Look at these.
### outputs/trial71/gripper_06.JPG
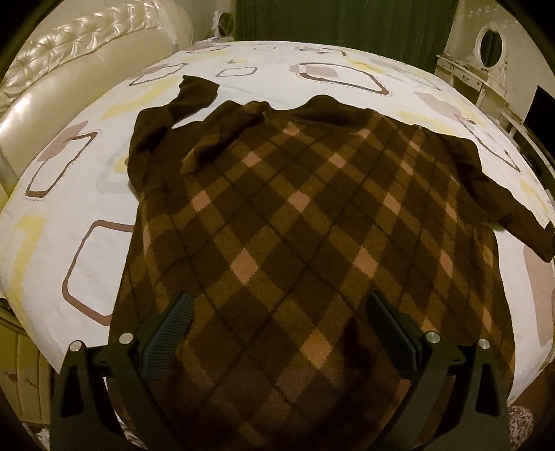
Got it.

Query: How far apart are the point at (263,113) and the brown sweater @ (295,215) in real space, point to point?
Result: About 168 mm.
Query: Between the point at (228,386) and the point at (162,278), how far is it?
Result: About 79 mm.
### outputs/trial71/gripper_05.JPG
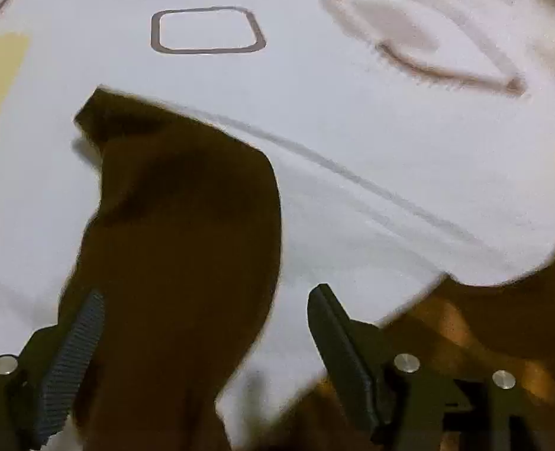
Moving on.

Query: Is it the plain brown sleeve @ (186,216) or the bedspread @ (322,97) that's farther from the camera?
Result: The bedspread.
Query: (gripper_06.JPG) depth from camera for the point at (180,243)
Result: About 145 mm.
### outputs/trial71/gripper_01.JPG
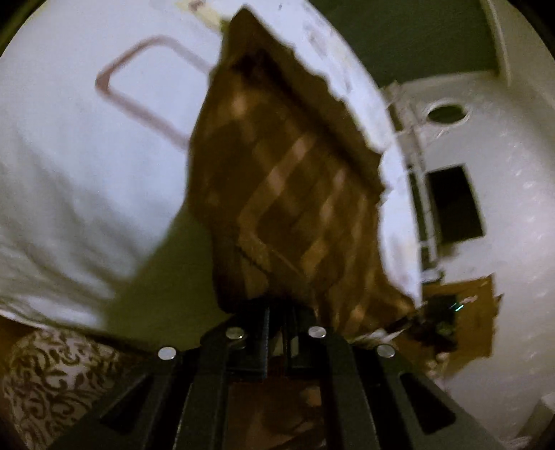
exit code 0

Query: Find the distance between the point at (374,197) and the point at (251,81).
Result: About 305 mm.
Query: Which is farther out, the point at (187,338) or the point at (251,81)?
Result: The point at (251,81).
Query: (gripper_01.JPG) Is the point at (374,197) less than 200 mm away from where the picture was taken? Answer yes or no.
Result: No.
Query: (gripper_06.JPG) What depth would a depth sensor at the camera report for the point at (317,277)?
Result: About 134 mm.
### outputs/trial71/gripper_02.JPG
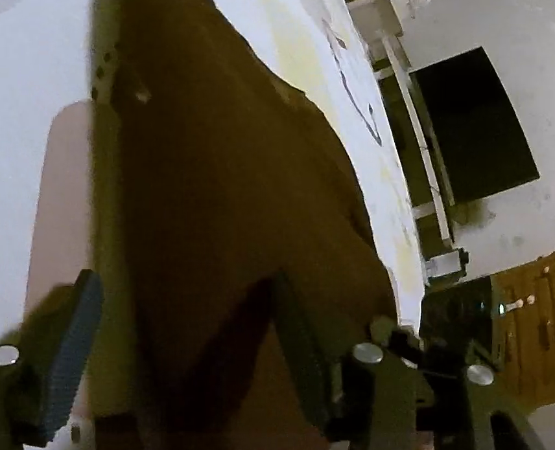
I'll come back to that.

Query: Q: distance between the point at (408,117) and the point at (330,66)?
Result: About 1400 mm.
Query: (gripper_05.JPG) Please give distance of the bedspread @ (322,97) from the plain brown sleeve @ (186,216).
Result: About 149 mm.
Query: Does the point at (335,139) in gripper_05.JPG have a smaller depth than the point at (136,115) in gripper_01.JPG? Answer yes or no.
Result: No.
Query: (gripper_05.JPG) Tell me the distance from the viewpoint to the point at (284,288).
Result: About 183 mm.
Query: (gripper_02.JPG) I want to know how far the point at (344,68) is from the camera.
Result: About 727 mm.
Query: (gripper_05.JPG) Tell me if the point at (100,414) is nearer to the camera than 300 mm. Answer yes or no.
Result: Yes.
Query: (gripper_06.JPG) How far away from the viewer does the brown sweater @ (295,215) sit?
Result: About 162 mm.
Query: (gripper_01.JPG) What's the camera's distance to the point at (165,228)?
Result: About 121 mm.
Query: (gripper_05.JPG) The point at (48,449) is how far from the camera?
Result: About 119 mm.
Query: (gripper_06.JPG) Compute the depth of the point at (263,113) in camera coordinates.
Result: About 247 mm.
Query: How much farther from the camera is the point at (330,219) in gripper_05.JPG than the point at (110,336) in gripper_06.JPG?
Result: 103 mm.
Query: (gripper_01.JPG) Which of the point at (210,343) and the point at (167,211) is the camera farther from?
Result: The point at (167,211).
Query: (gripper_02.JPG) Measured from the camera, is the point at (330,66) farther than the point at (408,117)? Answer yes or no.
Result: No.
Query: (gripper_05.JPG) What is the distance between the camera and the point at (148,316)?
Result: About 154 mm.
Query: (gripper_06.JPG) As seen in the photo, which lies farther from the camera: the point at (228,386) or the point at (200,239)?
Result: The point at (200,239).
